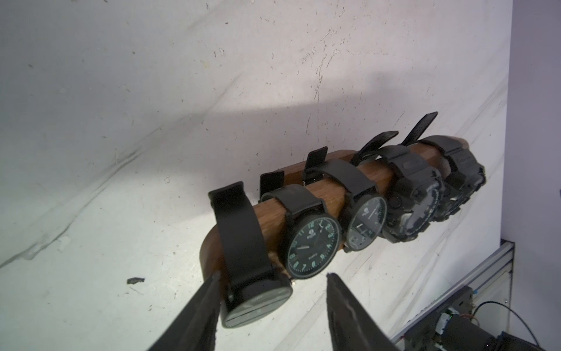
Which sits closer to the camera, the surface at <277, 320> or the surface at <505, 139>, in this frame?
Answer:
surface at <277, 320>
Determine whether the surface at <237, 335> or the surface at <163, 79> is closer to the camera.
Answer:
surface at <163, 79>
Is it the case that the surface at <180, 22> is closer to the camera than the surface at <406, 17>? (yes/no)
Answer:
yes
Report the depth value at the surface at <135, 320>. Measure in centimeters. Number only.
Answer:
16.3
